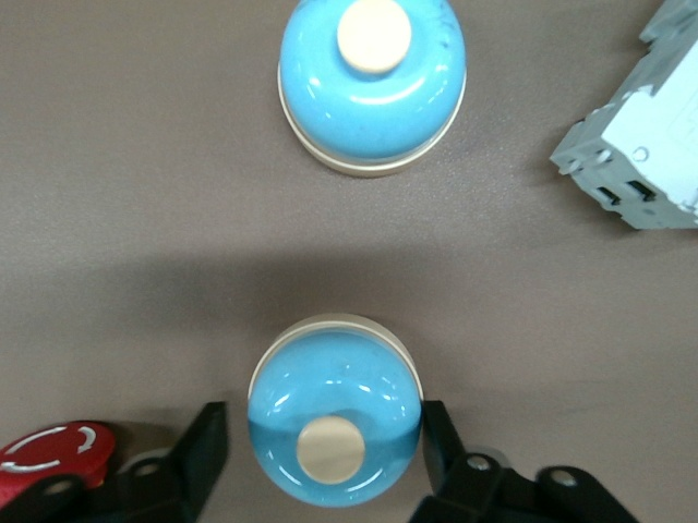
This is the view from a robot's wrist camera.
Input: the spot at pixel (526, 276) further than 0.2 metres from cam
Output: no
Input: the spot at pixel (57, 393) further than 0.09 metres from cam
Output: yes
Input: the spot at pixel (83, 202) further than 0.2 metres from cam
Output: no
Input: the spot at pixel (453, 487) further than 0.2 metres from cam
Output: no
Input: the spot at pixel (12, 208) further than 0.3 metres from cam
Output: no
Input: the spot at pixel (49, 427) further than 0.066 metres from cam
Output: yes
